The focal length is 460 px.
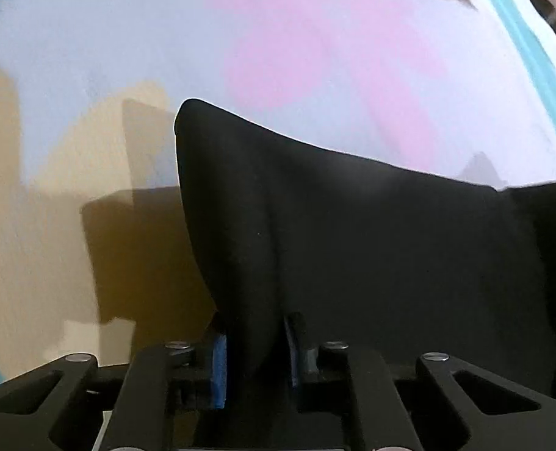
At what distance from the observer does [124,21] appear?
238 mm

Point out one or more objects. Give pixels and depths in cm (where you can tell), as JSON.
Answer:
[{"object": "bed sheet", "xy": [79, 27], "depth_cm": 22.0}, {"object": "black pants", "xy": [385, 241]}]

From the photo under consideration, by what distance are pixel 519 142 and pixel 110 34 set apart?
36.2cm

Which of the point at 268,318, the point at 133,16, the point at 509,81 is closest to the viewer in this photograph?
the point at 268,318

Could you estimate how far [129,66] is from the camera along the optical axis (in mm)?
221

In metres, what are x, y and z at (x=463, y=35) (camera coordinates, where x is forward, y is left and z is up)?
(0.468, -0.221, 0.223)

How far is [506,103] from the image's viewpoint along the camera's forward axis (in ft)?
1.369

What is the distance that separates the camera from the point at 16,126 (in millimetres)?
174

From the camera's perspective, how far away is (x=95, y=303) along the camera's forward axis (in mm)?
155

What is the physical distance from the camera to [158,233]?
0.181 m

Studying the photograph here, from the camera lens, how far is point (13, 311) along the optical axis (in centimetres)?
13.8

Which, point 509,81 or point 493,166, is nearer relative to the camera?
point 493,166

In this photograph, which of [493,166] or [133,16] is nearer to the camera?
[133,16]

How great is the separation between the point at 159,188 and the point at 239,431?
0.110 metres

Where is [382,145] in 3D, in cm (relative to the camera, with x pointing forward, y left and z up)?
(27.7, -6.6, 5.0)

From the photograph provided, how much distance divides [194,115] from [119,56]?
0.090m

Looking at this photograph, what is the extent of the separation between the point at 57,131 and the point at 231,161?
0.086 meters

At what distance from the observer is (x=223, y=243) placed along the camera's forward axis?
0.146 m
